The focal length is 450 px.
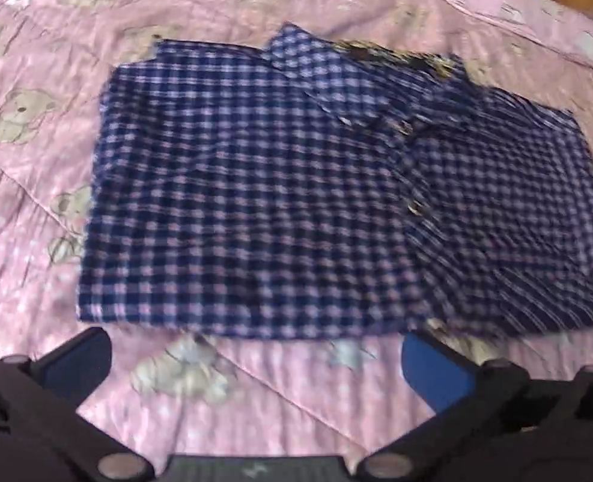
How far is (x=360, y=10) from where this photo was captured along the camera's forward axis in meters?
0.424

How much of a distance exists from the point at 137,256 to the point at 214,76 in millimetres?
155

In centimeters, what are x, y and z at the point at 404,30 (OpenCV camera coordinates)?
(11.8, -21.9, 42.6)

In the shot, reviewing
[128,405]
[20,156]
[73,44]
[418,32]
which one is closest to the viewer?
[128,405]

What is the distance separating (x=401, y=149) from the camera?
1.035ft

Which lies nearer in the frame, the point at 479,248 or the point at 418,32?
the point at 479,248

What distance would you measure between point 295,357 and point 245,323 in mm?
39

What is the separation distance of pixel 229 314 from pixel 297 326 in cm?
3.6

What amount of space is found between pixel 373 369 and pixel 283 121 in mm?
174

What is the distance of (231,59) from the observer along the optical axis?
318 millimetres

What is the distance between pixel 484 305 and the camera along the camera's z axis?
0.872 feet

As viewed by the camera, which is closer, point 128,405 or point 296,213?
point 128,405

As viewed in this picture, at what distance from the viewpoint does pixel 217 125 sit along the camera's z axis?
28.8 cm

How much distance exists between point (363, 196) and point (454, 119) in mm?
128

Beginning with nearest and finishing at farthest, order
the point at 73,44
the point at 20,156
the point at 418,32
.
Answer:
the point at 20,156, the point at 73,44, the point at 418,32

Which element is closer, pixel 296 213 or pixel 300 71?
pixel 296 213

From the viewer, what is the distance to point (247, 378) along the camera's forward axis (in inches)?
9.08

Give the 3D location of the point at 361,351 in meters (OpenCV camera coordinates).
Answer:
(0.038, 0.064, 0.251)

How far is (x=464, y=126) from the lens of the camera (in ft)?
1.130

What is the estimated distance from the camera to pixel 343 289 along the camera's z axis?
24.3 cm

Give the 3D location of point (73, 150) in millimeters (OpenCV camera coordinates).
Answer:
(-148, -61, 269)

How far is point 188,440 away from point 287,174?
0.552ft

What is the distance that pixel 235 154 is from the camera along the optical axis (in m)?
0.279
